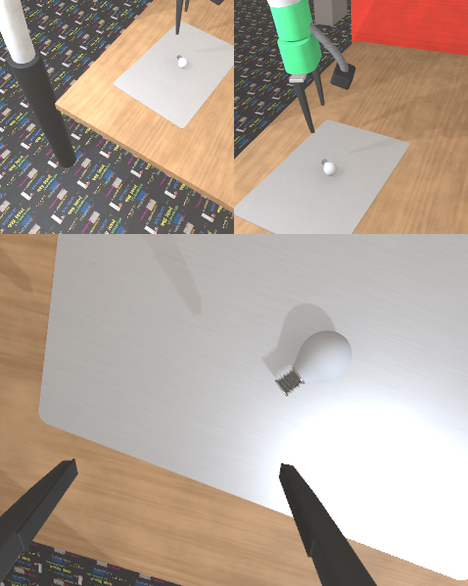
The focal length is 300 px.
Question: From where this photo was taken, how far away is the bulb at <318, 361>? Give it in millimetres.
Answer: 157

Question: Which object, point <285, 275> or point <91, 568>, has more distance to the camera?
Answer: point <91, 568>

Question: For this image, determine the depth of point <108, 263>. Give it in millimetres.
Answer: 172

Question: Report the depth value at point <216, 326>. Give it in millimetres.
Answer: 179

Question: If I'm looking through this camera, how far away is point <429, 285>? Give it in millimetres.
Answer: 170

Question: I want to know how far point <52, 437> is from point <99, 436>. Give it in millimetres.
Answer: 39

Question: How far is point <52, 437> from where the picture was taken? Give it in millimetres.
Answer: 207

